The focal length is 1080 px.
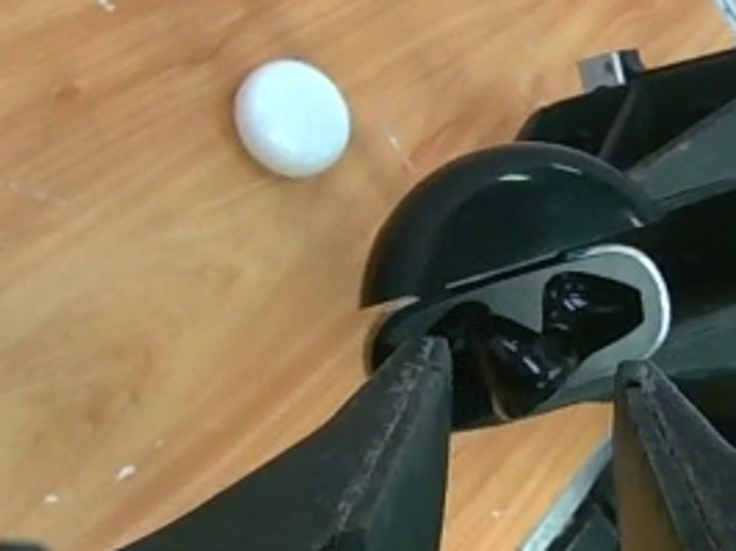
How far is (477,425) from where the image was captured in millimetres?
167

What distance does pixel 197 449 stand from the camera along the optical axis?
411 mm

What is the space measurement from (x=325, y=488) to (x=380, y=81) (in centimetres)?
42.2

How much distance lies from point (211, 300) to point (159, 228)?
3.4 centimetres

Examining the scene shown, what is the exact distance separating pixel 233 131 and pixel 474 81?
0.462 feet

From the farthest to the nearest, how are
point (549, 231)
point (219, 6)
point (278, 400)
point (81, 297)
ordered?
point (219, 6) → point (278, 400) → point (81, 297) → point (549, 231)

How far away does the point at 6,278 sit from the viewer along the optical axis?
0.39m

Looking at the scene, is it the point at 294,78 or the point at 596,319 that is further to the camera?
the point at 294,78

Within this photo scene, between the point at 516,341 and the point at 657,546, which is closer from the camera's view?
the point at 657,546

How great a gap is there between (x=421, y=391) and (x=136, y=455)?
0.29m

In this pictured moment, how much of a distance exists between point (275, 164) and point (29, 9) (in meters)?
0.11

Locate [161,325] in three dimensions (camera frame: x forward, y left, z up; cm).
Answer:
(41.6, 7.5, -1.8)

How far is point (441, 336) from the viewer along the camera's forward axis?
0.529ft

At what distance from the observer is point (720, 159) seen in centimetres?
19.2

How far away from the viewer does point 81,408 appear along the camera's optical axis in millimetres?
392

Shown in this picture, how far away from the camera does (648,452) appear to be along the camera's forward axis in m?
0.10

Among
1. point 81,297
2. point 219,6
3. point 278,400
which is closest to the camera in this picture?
point 81,297

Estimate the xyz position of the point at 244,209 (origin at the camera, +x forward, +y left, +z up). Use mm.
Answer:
(447, 48, 27)

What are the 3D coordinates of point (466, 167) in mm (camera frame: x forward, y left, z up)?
(153, -14, 15)

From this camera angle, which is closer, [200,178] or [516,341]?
[516,341]

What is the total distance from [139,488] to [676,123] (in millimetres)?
249

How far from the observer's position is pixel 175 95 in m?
0.44

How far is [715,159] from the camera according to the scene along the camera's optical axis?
191mm
